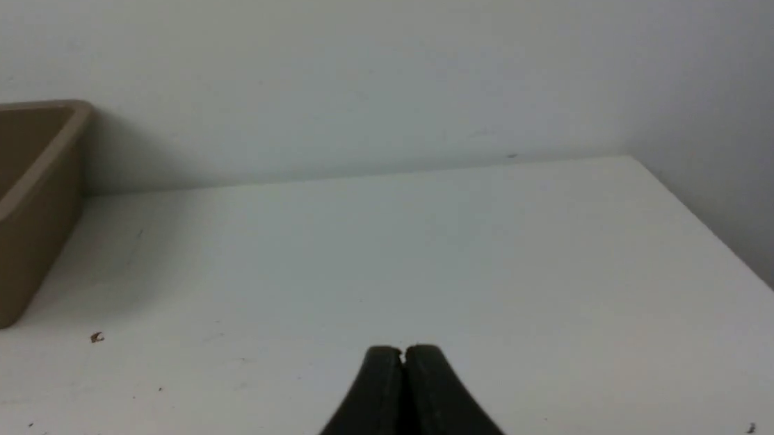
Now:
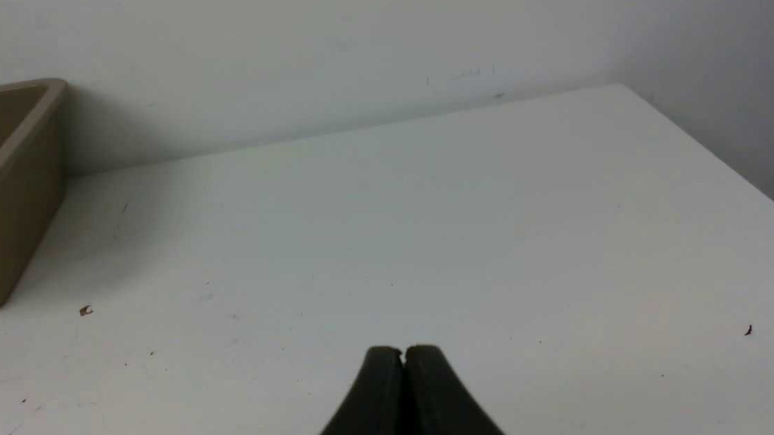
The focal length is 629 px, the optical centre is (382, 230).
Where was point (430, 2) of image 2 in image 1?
[455, 62]
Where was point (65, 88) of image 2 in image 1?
[91, 112]
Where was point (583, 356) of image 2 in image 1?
[583, 431]
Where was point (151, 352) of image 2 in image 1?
[159, 386]
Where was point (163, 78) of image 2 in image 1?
[190, 110]
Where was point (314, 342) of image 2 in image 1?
[321, 392]
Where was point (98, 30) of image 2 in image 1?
[133, 60]
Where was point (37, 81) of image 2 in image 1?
[64, 102]
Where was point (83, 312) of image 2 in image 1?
[94, 338]
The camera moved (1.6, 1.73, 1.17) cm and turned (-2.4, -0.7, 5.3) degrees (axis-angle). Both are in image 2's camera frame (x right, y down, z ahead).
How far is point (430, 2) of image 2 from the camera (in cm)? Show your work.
Same point in image 1: (455, 62)
Lens distortion: small
Corrected for the turn = (455, 62) rotated by (2.4, 0.7, -5.3) degrees = (446, 27)
Disparity in y = 27 - 2 = 25 px
Pixels from centre = 27 - 230 = -203 px
Depth = (focal length × move down - pixels from centre × move ahead) / disparity = (629 × 1.73 - (-203) × 1.17) / 25 = (1088.17 - (-237.51)) / 25 = 1325.68 / 25 = 53.0 cm
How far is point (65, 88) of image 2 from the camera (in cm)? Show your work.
Same point in image 1: (91, 112)
Lens distortion: small
Corrected for the turn = (91, 112) rotated by (2.4, 0.7, -5.3) degrees = (87, 112)
Disparity in y = 112 - 88 = 24 px
Pixels from centre = 112 - 230 = -118 px
Depth = (focal length × move down - pixels from centre × move ahead) / disparity = (629 × 1.73 - (-118) × 1.17) / 24 = (1088.17 - (-138.06)) / 24 = 1226.23 / 24 = 51.1 cm
